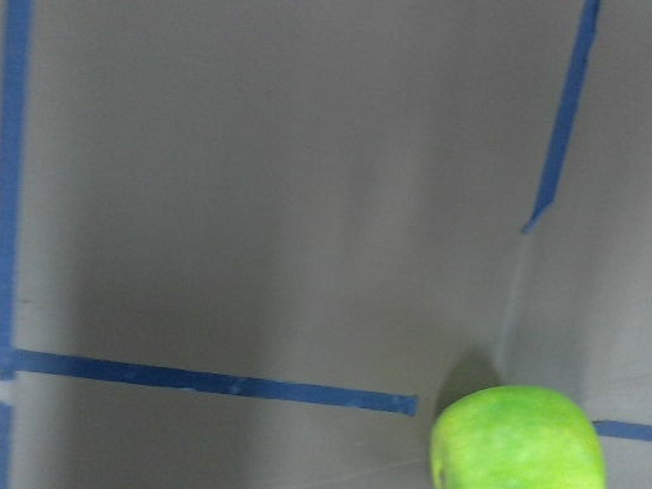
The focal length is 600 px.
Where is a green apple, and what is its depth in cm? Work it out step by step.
Location: (516, 458)
Edge pixels: (434, 486), (602, 458)
Size in pixels = sqrt((602 - 434)**2 + (486 - 458)**2) = 170 px
Real size ~ 7.4 cm
Distance from the camera = focal length * real size / size in pixels = 600 * 7.4 / 170 = 26.1 cm
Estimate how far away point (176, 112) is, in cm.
24.5
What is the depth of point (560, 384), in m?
0.312
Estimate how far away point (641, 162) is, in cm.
29.2
